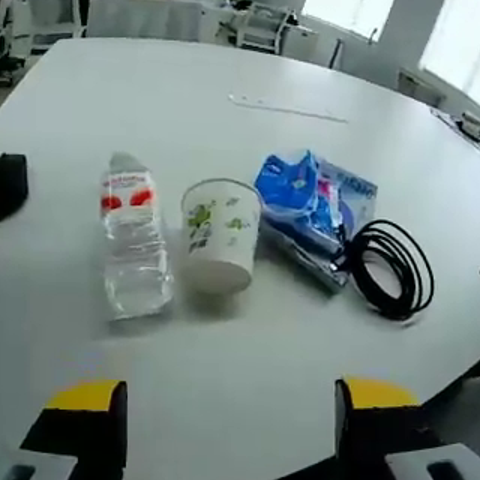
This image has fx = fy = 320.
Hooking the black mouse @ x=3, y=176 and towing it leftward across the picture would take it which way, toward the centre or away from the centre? Away from the centre.
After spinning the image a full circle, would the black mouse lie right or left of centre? Left.
